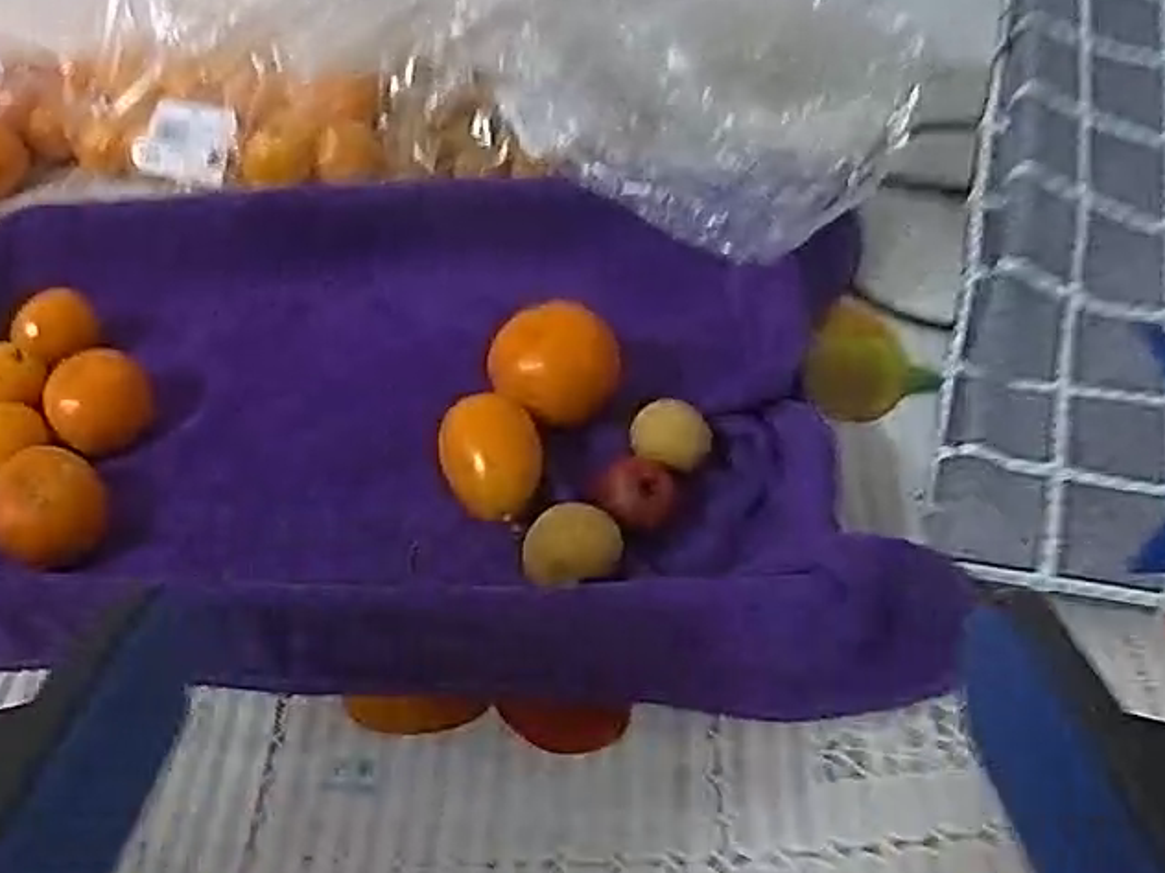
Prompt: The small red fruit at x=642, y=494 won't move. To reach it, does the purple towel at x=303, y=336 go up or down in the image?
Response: Down

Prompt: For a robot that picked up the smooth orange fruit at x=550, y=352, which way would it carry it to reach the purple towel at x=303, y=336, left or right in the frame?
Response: Left

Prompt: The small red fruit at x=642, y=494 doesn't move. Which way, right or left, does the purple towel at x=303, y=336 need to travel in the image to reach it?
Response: Right

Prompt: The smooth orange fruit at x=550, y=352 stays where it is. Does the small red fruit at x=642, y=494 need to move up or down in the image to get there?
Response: Up

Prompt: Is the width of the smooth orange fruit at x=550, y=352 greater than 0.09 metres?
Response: No

